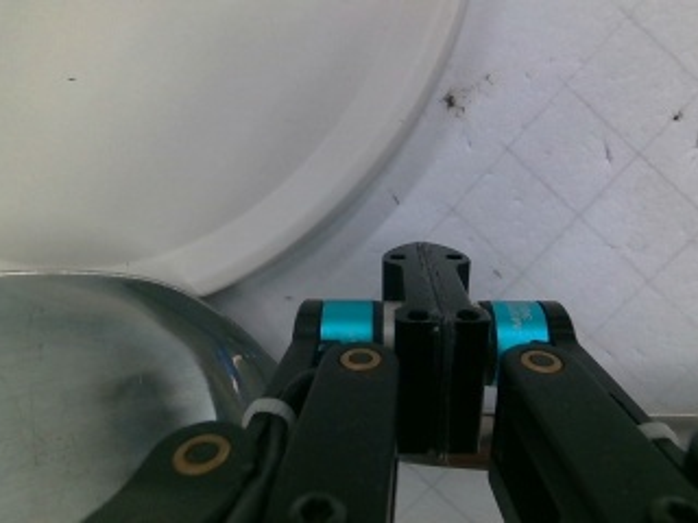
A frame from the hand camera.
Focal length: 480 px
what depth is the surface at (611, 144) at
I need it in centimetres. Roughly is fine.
11
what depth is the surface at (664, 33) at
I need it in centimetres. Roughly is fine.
10
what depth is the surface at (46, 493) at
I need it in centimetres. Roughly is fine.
14
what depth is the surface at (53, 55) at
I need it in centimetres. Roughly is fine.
12
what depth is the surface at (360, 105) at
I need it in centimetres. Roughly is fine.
11
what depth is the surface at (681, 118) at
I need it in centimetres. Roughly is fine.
11
